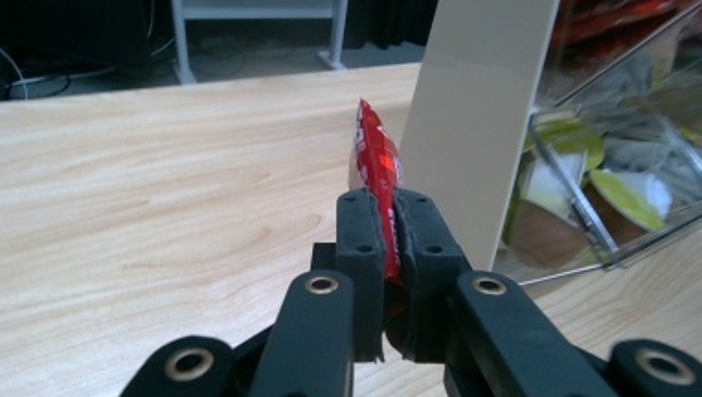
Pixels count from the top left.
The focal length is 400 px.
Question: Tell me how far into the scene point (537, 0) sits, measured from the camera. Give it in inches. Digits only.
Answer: 7.9

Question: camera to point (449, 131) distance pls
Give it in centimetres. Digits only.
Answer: 27.3

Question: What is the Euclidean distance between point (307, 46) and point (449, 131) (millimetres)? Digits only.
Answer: 2118

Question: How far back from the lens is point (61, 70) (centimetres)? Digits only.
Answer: 162.7

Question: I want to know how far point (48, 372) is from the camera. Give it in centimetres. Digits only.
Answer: 19.8

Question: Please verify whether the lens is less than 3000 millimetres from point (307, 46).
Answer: Yes

